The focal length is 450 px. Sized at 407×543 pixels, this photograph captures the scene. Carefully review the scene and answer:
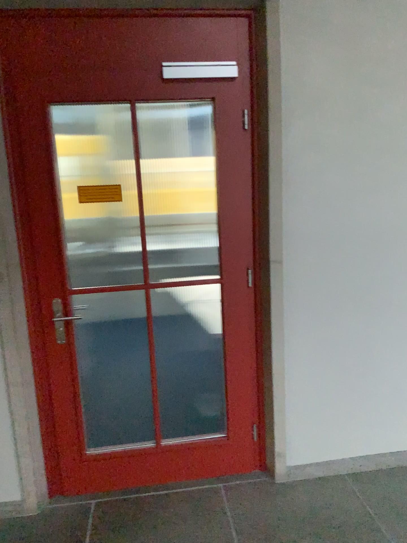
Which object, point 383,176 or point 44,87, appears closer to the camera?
point 44,87

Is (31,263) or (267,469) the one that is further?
(267,469)

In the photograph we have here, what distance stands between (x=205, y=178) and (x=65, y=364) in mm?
1159

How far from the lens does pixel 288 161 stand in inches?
85.5

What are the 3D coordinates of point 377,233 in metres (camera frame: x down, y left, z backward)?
(-0.16, -0.89, -2.29)

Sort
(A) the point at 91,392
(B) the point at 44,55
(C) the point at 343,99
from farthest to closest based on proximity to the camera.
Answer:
(A) the point at 91,392
(C) the point at 343,99
(B) the point at 44,55

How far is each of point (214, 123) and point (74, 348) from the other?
1295mm

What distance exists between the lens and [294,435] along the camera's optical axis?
8.01 feet

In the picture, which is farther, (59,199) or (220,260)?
(220,260)

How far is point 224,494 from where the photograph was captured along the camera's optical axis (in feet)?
7.66

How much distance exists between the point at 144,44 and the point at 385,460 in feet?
8.18

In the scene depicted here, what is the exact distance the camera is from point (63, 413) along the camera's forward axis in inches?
90.7

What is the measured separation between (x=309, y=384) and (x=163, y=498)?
965 mm

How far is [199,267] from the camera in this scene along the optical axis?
226 centimetres

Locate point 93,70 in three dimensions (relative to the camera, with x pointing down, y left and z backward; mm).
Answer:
(-886, 496, -2043)

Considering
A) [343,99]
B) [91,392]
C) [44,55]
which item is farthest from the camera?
[91,392]

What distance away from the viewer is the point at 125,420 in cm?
237

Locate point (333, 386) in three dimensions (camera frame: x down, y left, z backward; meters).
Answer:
(0.65, -0.70, -2.42)

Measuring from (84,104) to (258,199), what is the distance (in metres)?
0.92

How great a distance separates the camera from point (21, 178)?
6.78 feet

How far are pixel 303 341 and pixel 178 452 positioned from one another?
89cm

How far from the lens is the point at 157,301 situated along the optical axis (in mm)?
2258

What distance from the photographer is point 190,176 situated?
219 centimetres
